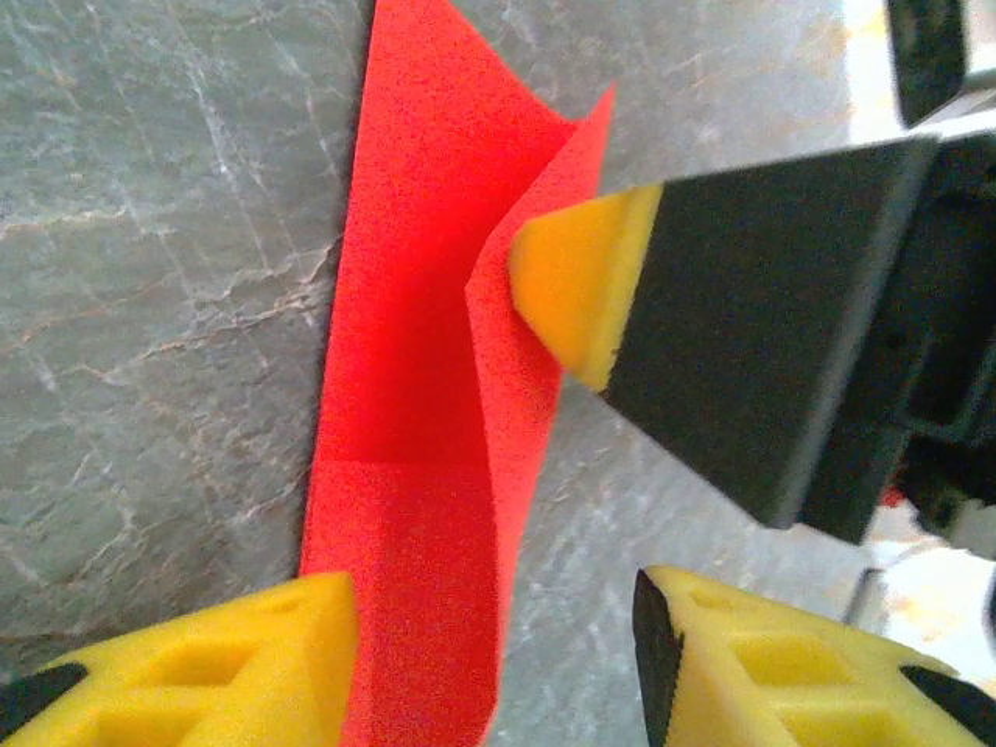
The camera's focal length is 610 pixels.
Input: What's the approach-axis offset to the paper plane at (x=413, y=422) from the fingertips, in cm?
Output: 4.0 cm
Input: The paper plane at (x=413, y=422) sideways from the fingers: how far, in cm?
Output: 1.8 cm left
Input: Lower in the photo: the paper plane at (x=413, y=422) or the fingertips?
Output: the fingertips
